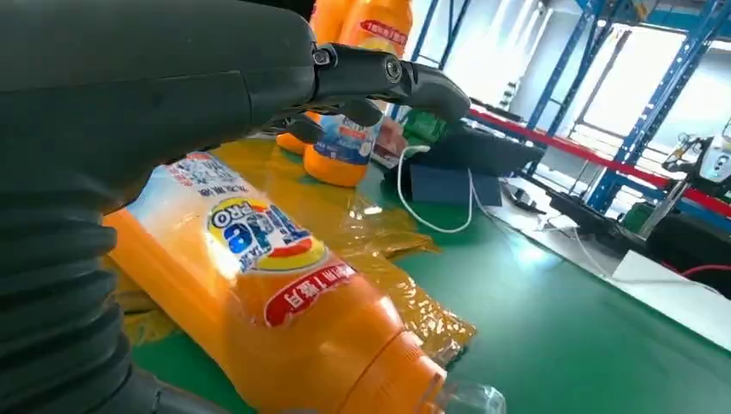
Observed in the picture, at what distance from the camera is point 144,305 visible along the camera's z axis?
189 millimetres

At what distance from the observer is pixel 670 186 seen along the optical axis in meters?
1.582

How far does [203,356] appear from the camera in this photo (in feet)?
0.579

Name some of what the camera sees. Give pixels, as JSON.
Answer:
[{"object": "laid bottle", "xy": [277, 302]}, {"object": "sheet", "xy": [388, 250]}]

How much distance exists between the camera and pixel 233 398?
0.163m

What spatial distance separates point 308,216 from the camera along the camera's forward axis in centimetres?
35.4

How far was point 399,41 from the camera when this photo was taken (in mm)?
442

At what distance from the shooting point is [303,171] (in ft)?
1.585

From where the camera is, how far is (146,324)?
0.180 m
